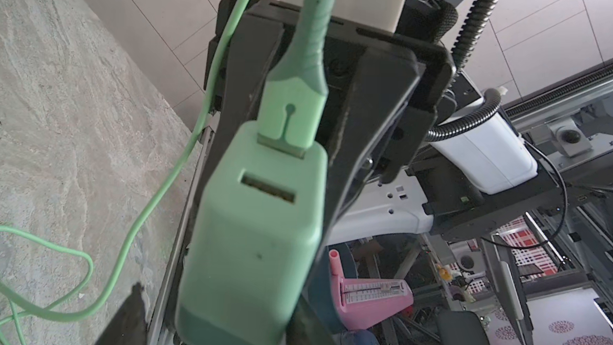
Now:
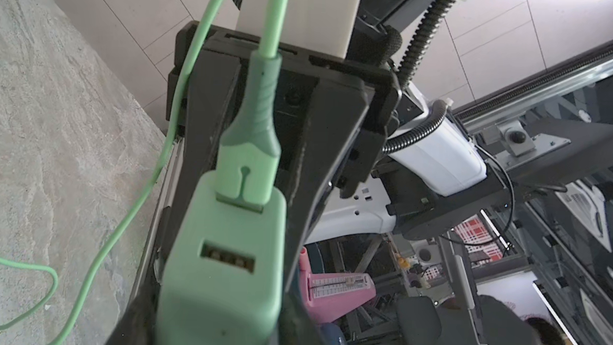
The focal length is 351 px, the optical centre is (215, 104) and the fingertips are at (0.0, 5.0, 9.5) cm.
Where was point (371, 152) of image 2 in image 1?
[417, 134]
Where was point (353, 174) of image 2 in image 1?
[395, 156]
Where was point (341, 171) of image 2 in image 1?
[383, 149]
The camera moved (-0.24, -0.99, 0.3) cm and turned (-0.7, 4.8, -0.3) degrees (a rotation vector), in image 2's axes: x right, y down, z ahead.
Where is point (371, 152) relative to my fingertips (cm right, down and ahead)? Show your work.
Same point in image 1: (417, 134)
Lens distortion: small
Without the rotation = (417, 134) rotated by (0.7, -4.8, 0.3) degrees = (379, 129)
Shift in y = 129 - 152 = -23 px
Pixels from centre = 129 - 104 = 25 px
Depth = (focal length * move down - pixels from centre * move ahead) / shift = (351 * (-0.99) - 25 * 0.3) / (-23) = (-347.49 - 7.5) / (-23) = -354.99 / (-23) = 15.4 cm
Right of the camera = (x - centre x) * depth / focal length = (371 - 215) * 15.4 / 351 = 6.8 cm
Down from the camera = (y - centre y) * depth / focal length = (152 - 104) * 15.4 / 351 = 2.1 cm
Offset = (right, down, depth) - fingertips = (6.8, 2.1, 15.4) - (0.0, 5.0, 9.5) = (6.8, -2.9, 5.9) cm
Would the fingertips close on that exact spot? no
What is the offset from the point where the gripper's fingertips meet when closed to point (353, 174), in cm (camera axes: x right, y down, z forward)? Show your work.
Same point in image 1: (395, 156)
Lens distortion: small
Without the rotation = (395, 156) rotated by (0.7, -4.8, 0.3) degrees = (359, 151)
Shift in y = 151 - 174 = -23 px
Pixels from centre = 151 - 104 = 47 px
Depth = (focal length * move down - pixels from centre * move ahead) / shift = (351 * (-0.99) - 47 * 0.3) / (-23) = (-347.49 - 14.1) / (-23) = -361.59 / (-23) = 15.7 cm
Right of the camera ~ 6.2 cm
Down from the camera ~ 2.9 cm
Offset = (right, down, depth) - fingertips = (6.2, 2.9, 15.7) - (0.0, 5.0, 9.5) = (6.2, -2.1, 6.2) cm
Would the fingertips close on that exact spot? no
